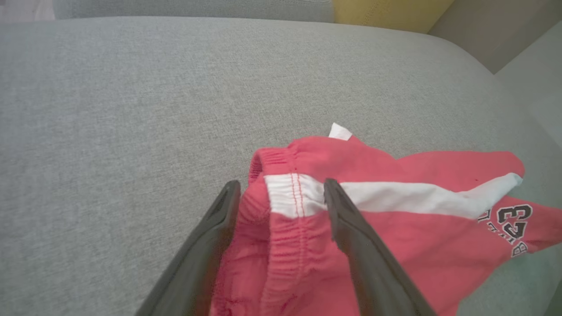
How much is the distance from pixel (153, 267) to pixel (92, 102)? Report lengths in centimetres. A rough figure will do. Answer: 13
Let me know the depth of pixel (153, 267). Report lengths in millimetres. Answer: 115
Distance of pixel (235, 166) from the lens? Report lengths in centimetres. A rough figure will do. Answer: 16
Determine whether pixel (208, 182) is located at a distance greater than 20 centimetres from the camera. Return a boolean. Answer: false
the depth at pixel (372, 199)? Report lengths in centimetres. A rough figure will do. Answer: 12
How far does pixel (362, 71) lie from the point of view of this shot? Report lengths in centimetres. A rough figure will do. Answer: 27
